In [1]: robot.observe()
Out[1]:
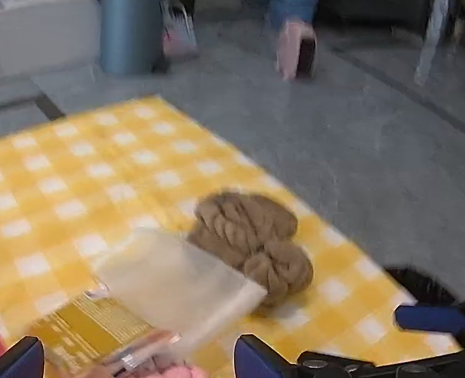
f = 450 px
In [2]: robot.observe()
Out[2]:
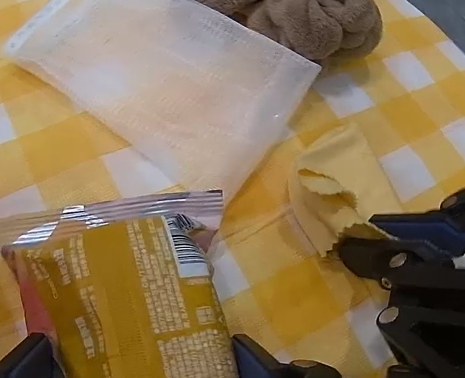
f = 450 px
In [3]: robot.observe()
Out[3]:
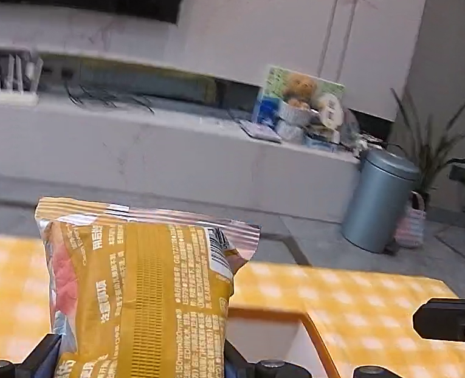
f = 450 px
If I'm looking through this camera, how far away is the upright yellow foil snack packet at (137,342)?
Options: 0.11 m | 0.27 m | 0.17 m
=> 0.11 m
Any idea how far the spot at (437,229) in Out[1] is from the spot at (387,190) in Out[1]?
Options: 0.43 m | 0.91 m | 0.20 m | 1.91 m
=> 0.20 m
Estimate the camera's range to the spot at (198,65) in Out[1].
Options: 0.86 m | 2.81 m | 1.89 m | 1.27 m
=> 1.89 m
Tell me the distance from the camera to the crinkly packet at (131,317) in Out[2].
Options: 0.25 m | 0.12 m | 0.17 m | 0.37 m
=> 0.12 m
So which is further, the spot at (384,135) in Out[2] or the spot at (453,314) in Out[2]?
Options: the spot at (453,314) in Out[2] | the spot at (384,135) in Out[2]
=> the spot at (384,135) in Out[2]
